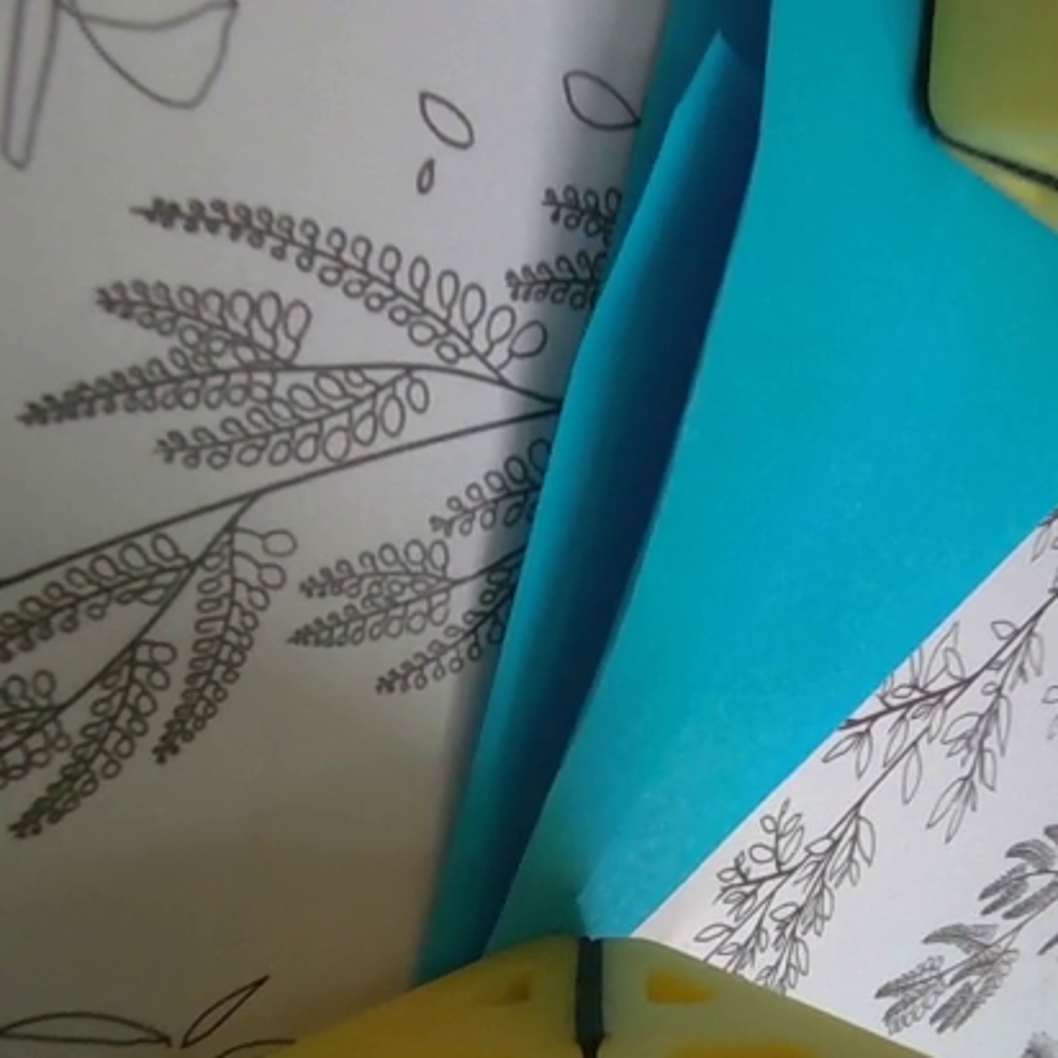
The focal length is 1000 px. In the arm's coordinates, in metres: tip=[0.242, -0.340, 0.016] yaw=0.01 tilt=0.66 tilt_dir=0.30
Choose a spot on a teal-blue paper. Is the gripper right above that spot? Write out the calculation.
Teal-blue paper: at (923, 365)
Where the gripper would land: (573, 972)
Gap right in the picture ≈ 0.042 m
Gap up in the picture ≈ 0.056 m
Picture right, in the arm's axes = (cos(yaw), sin(yaw)) = (cos(0.01), sin(0.01)) = (1.000, 0.010)
Picture up, in the arm's axes = (-sin(yaw), cos(yaw)) = (-0.010, 1.000)
Move = gap right * picture right + gap up * picture up = 0.042 * (1.000, 0.010) + 0.056 * (-0.010, 1.000) = (0.041, 0.056) m
Target = tip + move = (0.242, -0.340) + (0.041, 0.056) = (0.283, -0.284) m
Distance to move = sqrt(0.041^2 + 0.056^2) = 0.069 m
Lined up (within 0.02 m)? 0.069 >= 0.02, so no
